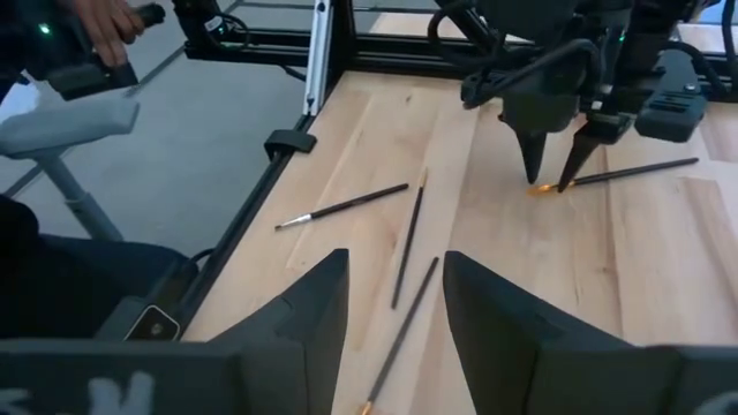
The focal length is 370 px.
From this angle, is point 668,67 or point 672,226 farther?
point 668,67

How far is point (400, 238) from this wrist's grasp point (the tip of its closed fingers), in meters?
0.241

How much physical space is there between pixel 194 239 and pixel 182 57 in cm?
152.6

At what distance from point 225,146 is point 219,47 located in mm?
1233

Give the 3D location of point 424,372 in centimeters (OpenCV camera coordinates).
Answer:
(4.3, 12.0, 27.3)

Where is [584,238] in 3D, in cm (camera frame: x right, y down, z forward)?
(19.3, 2.5, 32.8)

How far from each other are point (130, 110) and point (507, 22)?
2.064 ft

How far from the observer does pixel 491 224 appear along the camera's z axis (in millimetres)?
348

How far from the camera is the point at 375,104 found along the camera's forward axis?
0.484 metres

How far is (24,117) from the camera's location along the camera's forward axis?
616mm

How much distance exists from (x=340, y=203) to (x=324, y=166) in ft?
0.204

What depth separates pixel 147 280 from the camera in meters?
0.611

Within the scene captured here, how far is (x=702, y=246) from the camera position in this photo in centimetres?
31.1

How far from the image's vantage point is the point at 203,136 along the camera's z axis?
5.949ft

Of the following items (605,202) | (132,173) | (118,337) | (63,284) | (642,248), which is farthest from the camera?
(132,173)

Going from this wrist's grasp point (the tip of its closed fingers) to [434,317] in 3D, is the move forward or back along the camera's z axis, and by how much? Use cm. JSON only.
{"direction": "forward", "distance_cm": 18.9}

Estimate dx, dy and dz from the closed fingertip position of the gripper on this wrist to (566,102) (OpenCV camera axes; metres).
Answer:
(0.127, -0.092, 0.145)

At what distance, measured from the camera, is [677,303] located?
0.284 m

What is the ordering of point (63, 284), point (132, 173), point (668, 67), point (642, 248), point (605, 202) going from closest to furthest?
1. point (642, 248)
2. point (605, 202)
3. point (668, 67)
4. point (63, 284)
5. point (132, 173)

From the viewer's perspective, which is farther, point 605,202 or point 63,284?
point 63,284

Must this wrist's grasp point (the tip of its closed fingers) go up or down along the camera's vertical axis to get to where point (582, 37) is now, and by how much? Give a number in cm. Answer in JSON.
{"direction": "up", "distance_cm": 13.8}

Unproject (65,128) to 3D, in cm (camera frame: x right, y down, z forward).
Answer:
(-48.1, -13.0, 59.1)

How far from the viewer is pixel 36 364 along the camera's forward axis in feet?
0.109

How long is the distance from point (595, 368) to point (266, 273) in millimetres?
319

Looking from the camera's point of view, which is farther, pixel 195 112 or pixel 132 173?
pixel 195 112

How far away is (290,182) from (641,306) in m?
0.339

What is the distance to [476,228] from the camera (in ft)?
1.137
